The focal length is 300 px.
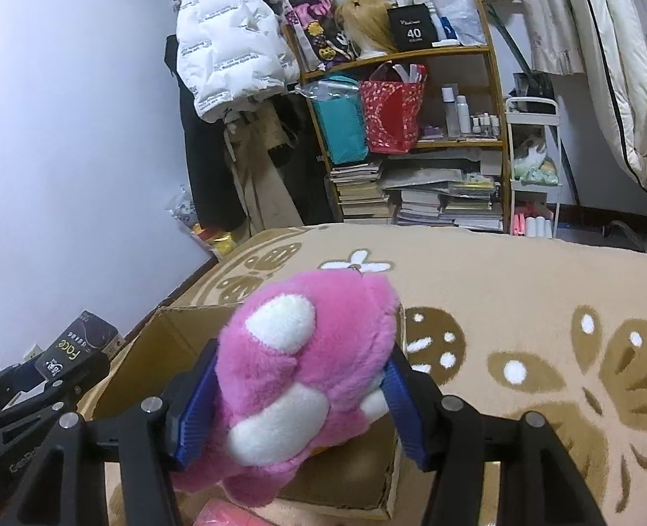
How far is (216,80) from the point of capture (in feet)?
2.33

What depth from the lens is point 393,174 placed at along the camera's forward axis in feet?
3.58

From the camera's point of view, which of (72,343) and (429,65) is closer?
(72,343)

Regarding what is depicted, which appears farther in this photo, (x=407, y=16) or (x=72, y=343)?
(x=407, y=16)

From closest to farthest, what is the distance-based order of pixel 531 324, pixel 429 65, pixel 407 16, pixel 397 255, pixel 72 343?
pixel 72 343
pixel 531 324
pixel 397 255
pixel 407 16
pixel 429 65

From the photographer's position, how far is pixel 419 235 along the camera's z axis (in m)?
0.49

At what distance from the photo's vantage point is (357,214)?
119.0cm

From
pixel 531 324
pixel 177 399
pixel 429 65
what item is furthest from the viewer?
pixel 429 65

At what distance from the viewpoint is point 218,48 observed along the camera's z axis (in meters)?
0.69

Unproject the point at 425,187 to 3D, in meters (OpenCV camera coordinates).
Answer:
(0.381, -0.280, 1.052)

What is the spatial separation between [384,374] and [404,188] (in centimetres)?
107.4

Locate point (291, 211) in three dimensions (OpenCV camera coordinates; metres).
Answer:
(-0.127, -0.209, 1.200)

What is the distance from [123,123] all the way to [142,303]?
29.90 inches

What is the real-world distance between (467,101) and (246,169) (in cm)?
90.0

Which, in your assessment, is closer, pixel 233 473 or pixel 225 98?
pixel 233 473

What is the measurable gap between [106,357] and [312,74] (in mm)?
1070

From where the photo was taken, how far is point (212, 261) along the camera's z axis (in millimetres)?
1394

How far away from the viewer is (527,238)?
406 millimetres

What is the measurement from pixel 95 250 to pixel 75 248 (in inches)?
3.33

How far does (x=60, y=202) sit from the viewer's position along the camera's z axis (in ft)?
2.50

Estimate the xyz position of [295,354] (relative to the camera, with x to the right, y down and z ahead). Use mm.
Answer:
(-8, 26, 83)

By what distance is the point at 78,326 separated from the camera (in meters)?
0.16

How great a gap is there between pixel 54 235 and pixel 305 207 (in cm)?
102.6
